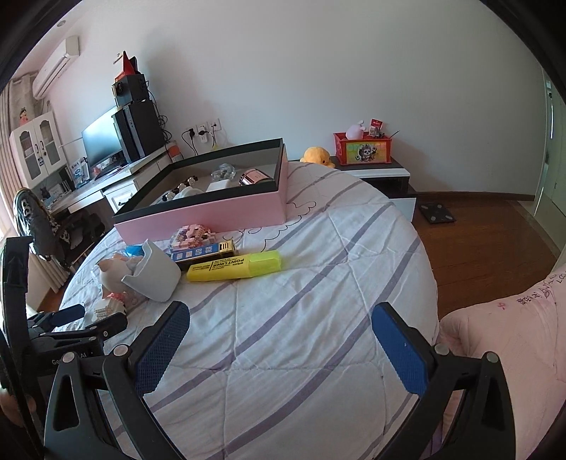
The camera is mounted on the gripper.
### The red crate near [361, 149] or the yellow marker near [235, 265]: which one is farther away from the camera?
The red crate.

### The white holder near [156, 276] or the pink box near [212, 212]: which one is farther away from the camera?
The pink box.

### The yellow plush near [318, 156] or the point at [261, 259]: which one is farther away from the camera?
The yellow plush near [318, 156].

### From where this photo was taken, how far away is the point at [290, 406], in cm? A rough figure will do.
11cm from the camera.

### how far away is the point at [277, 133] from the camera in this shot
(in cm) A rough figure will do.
The point at [277, 133] sits about 131cm away.

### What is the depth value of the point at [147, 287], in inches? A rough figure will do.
Looks like 7in.

